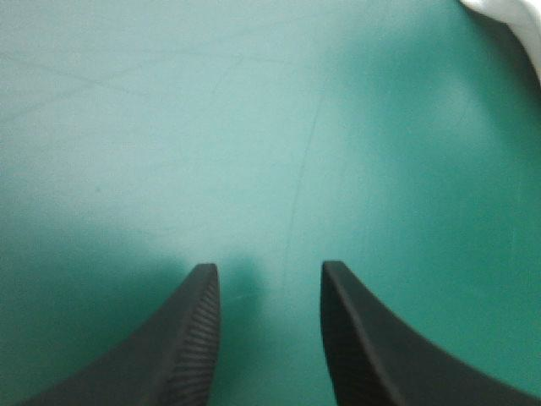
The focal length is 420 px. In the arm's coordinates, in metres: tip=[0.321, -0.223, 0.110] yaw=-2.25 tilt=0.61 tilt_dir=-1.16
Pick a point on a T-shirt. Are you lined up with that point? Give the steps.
T-shirt: at (516, 17)
Spot straight below the gripper: (244, 284)
Offset right in the image ≈ 0.131 m
Offset up in the image ≈ 0.118 m
Image right, in the arm's axes = (cos(yaw), sin(yaw)) = (cos(-2.25), sin(-2.25)) = (-0.628, -0.778)
Image up, in the arm's axes = (-sin(yaw), cos(yaw)) = (0.778, -0.628)
Move = offset right × image right + offset up × image up = 0.131 × (-0.628, -0.778) + 0.118 × (0.778, -0.628) = (0.010, -0.176) m
Target = tip + move = (0.321, -0.223) + (0.010, -0.176) = (0.331, -0.399) m
Length of the move = √(0.010² + (-0.176)²) = 0.176 m
Lined up (within 0.02 m)? 0.176 ≥ 0.02, so no
